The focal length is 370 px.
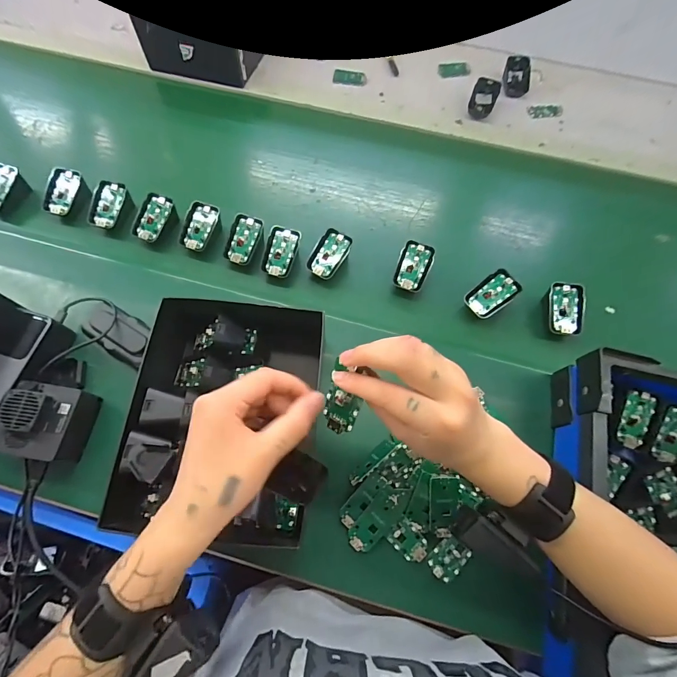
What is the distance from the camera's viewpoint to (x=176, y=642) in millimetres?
230

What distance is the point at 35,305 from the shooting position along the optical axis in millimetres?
504

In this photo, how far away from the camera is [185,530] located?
236 mm

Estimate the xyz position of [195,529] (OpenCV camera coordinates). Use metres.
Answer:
(-0.092, 0.123, 0.236)

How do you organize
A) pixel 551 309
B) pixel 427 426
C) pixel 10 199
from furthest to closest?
pixel 10 199 > pixel 551 309 > pixel 427 426

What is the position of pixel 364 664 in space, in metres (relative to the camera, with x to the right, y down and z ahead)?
(0.016, 0.202, 0.228)

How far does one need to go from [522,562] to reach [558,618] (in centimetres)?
10.6

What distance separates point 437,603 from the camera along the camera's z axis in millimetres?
385

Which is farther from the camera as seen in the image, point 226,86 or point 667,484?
point 226,86

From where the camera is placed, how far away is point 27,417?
1.251 ft

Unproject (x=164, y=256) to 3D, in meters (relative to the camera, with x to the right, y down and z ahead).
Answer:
(-0.252, -0.119, 0.532)

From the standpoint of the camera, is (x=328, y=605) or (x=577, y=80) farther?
(x=577, y=80)

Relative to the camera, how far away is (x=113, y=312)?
45.8 centimetres

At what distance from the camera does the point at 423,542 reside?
391 millimetres

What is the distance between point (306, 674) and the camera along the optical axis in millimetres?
215

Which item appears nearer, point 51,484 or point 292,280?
point 51,484

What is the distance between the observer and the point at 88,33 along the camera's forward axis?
30.77 inches

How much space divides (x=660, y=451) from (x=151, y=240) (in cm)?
69.1

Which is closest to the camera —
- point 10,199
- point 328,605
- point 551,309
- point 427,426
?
point 427,426

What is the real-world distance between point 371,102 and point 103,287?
0.57 m

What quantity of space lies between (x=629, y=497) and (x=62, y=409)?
0.61m

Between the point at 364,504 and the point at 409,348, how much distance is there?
9.26 inches

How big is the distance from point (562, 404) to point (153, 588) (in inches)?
17.13
